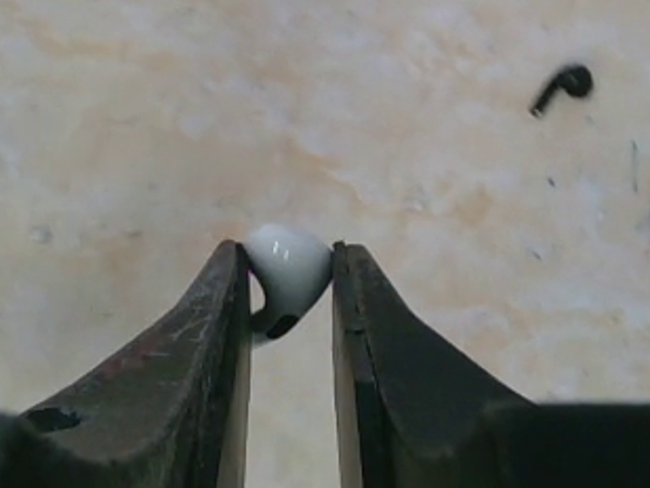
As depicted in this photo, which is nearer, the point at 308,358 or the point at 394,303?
the point at 394,303

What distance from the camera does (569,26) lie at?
385mm

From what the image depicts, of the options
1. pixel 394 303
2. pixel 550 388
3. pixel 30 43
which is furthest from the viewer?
pixel 30 43

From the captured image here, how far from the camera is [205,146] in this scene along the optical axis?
0.381 metres

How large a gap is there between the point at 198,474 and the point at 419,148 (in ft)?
1.053

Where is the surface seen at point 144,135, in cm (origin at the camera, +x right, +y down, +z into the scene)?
(-8.5, -5.1, 38.3)

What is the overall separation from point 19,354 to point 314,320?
0.131 meters

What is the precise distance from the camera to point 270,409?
0.366m

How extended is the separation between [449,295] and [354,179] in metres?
0.067

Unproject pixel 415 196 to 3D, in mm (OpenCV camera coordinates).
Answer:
(41, -22, 376)

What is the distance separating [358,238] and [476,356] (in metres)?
0.072

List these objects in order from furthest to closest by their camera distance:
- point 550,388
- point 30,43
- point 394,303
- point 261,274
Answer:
point 30,43 → point 550,388 → point 261,274 → point 394,303

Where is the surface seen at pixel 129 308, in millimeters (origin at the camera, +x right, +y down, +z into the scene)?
(-87, 28, 373)

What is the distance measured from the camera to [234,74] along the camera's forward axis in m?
0.386

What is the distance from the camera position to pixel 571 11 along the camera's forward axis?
38.6 cm

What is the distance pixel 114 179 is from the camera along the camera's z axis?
1.247 ft

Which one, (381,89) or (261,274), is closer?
(261,274)

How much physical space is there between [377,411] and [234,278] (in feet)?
0.157

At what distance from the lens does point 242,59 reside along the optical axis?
0.386 metres

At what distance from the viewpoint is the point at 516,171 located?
0.377 m

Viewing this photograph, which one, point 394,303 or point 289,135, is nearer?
point 394,303

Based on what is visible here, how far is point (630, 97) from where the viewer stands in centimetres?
38.0

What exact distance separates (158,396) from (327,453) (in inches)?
11.43
